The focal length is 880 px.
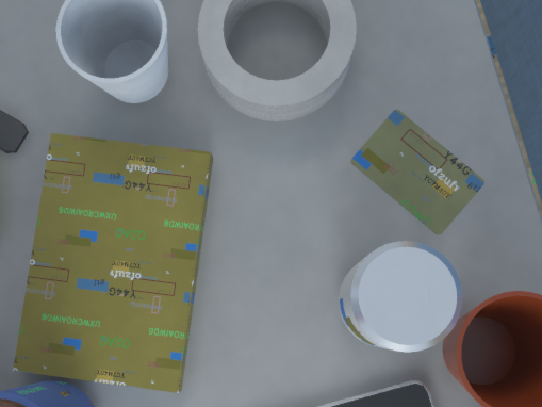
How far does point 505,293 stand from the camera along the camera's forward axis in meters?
0.537

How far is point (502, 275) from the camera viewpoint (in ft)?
2.122

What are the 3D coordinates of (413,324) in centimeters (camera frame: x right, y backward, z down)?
(8.4, -52.2, 7.1)

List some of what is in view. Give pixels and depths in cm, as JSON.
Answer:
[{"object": "card", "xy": [417, 172], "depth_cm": 65.7}, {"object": "book", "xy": [114, 262], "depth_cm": 62.6}, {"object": "cup", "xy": [518, 355], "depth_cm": 63.0}]

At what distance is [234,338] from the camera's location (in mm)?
642

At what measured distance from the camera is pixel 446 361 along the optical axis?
2.019 feet

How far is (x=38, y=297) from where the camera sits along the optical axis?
2.045ft

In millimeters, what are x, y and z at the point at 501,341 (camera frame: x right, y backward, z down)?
(164, -636, 99)

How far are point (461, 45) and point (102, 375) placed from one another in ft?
1.181

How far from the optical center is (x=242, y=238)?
0.652 metres

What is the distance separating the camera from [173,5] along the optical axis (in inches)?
26.69

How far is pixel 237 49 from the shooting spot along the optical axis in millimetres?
672
